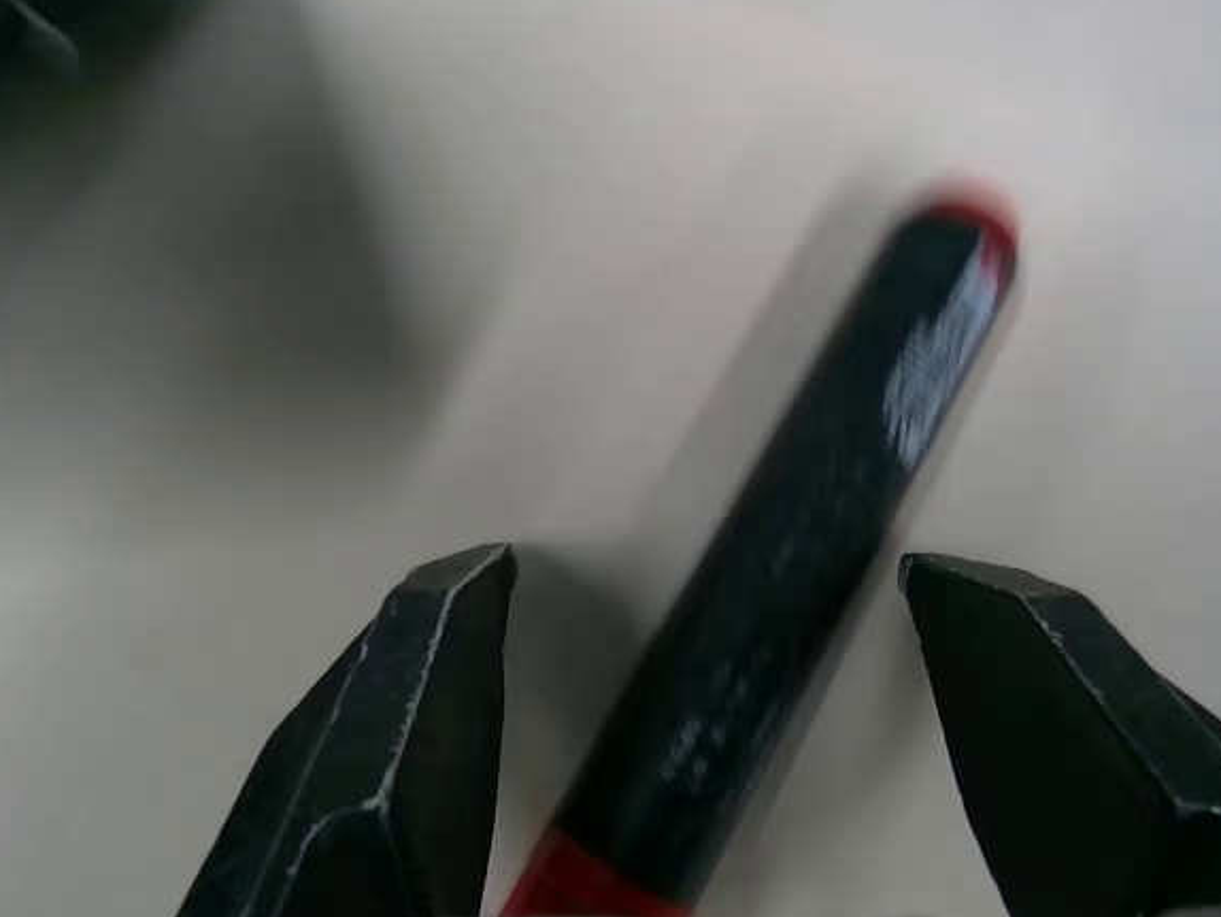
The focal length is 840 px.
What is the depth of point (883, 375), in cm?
10.8
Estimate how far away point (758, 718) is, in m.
0.093
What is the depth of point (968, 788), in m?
0.090
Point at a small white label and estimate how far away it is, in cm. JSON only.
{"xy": [939, 349], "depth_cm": 10.9}
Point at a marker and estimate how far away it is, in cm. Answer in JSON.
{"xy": [630, 845], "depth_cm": 8.8}
